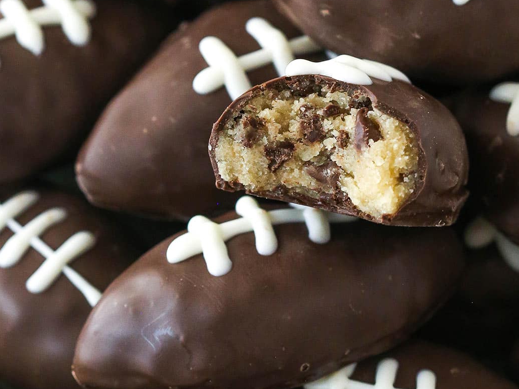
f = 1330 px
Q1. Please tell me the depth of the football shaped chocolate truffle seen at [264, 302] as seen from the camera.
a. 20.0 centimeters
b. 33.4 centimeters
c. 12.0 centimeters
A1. a. 20.0 centimeters

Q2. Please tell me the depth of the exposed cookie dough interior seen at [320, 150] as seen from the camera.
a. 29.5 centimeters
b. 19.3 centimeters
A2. b. 19.3 centimeters

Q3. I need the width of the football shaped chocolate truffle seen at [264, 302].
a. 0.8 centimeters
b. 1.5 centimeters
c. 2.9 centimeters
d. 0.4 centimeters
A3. c. 2.9 centimeters

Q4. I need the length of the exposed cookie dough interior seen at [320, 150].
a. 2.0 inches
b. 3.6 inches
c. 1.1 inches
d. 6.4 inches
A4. c. 1.1 inches

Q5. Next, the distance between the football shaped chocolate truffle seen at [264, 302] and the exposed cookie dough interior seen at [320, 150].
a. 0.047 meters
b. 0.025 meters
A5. b. 0.025 meters

